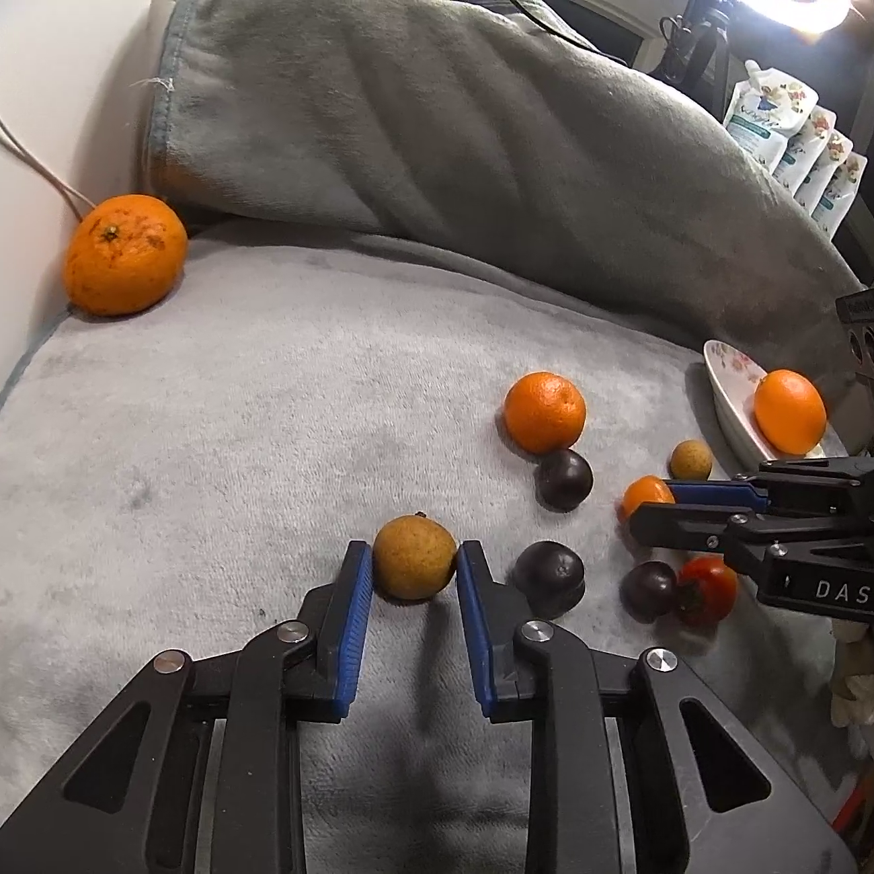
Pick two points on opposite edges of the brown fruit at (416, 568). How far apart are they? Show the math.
True size ≈ 2.7 cm
Edge pixels: (412, 514), (419, 602)
Size in pixels = √((419 − 412)² + (602 − 514)²) = 88 px
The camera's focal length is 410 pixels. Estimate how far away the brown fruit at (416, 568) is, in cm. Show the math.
Distance = focal length × true size ÷ size in pixels = 410 × 2.7 ÷ 88 = 12.6 cm
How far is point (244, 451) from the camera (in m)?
0.145
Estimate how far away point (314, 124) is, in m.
0.193
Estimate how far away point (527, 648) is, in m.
0.074
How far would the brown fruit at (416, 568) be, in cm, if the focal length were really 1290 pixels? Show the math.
Distance = focal length × true size ÷ size in pixels = 1290 × 2.7 ÷ 88 = 39.6 cm
